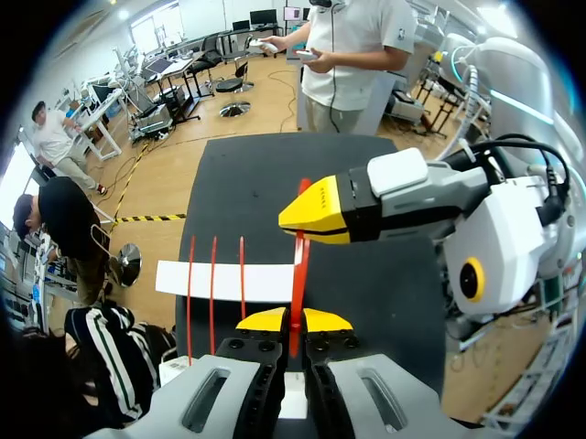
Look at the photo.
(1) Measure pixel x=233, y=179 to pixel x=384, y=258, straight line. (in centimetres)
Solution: 46 centimetres.
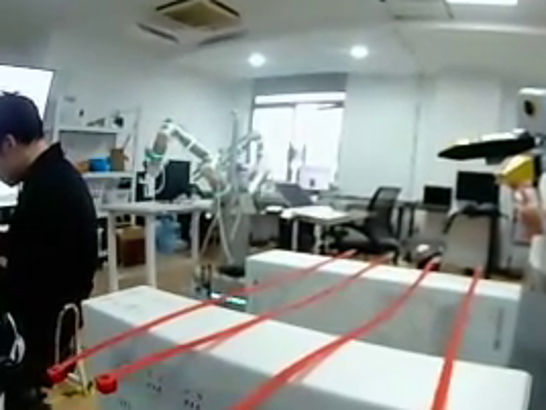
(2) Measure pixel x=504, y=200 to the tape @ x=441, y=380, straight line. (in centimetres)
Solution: 480 centimetres.
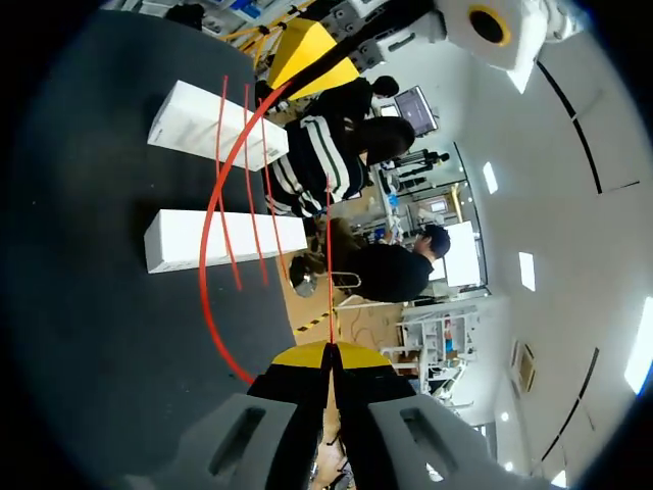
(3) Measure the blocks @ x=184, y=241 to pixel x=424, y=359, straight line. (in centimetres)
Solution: 319 centimetres.
